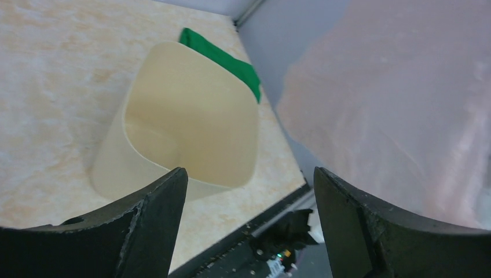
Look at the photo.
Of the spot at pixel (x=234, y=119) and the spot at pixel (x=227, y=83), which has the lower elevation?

The spot at pixel (x=234, y=119) is lower.

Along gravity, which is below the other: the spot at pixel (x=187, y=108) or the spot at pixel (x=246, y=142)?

The spot at pixel (x=187, y=108) is lower.

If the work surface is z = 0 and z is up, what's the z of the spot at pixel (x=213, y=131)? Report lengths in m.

It's 0.151 meters up.

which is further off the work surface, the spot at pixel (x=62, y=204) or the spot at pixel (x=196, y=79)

The spot at pixel (x=196, y=79) is higher.

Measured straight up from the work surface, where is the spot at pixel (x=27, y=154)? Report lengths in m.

Its height is 0.000 meters.

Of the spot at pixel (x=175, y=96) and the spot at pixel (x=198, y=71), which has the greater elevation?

The spot at pixel (x=198, y=71) is higher.

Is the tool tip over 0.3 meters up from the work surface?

Yes

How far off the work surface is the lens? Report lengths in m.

It's 0.543 meters up.

